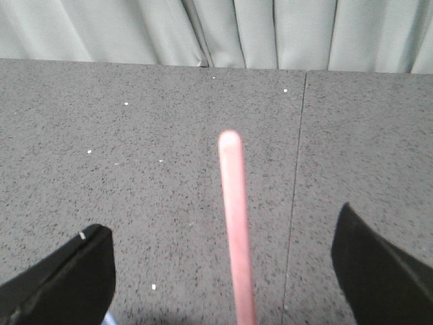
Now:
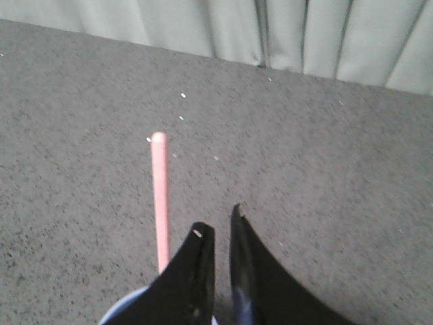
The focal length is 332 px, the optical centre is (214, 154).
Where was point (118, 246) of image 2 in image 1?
hidden
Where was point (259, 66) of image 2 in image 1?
[202, 66]
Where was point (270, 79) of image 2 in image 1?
[213, 77]
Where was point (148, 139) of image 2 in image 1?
[89, 151]
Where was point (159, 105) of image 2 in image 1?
[101, 117]
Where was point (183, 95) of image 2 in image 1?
[126, 103]
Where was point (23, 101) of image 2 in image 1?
out of view
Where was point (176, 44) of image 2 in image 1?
[118, 56]
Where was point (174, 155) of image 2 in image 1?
[117, 163]
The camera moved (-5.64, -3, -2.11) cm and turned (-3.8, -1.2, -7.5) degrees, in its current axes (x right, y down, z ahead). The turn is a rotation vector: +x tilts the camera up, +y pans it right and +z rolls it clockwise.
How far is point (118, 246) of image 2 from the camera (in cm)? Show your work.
Match in image 1: hidden, so can't triangulate
Estimated depth ~ 34.5 cm
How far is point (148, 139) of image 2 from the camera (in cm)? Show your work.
Match in image 1: (89, 151)
Lens distortion: small
With the camera's turn undone = (89, 151) rotated by (3.8, 1.2, 7.5) degrees = (99, 113)
Disparity in x = 99 - 148 = -49 px
Pixels from centre = 99 - 214 = -115 px
Depth = (focal length * move right - pixels from centre * move ahead) / disparity = (332 * (-5.64) - (-115) * (-2.11)) / (-49) = (-1872.48 - 242.65) / (-49) = -2115.13 / (-49) = 43.2 cm
